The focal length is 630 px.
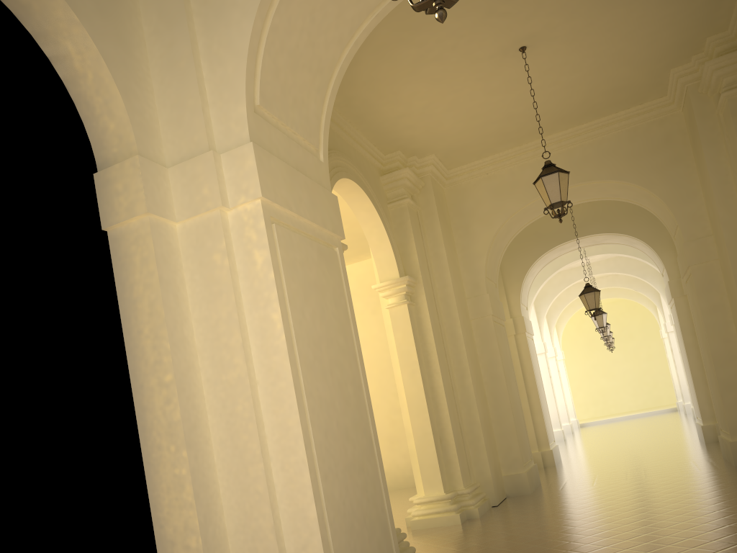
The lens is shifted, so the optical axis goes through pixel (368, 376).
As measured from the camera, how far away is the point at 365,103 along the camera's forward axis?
31.1ft

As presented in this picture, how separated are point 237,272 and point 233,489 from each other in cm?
161

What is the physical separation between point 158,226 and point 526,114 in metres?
8.27

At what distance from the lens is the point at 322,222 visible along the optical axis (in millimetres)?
5534

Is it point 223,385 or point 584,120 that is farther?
point 584,120

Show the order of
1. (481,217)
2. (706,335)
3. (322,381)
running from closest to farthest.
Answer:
(322,381) → (706,335) → (481,217)

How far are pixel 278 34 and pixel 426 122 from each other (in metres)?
5.92

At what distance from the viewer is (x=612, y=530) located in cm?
779

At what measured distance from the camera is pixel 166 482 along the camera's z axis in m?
4.45

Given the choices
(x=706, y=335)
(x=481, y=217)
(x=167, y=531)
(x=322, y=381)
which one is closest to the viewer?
(x=167, y=531)

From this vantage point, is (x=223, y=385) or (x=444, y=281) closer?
(x=223, y=385)

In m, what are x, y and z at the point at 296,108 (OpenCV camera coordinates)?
(-0.62, -2.30, 5.41)

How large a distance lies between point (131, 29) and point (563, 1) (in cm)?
568

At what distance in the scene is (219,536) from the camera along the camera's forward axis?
4.52 metres

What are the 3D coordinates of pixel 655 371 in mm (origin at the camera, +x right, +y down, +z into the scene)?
(16230, -294, 35668)

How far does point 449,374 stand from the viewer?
11585mm

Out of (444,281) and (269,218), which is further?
(444,281)

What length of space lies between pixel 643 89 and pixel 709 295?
372 cm

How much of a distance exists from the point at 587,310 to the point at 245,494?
38.9 ft

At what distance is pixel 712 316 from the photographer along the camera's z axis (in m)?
11.0

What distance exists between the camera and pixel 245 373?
180 inches

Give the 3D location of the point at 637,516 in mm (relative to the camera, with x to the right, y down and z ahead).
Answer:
(3544, 1839, 8310)

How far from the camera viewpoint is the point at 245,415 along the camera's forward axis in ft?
14.9
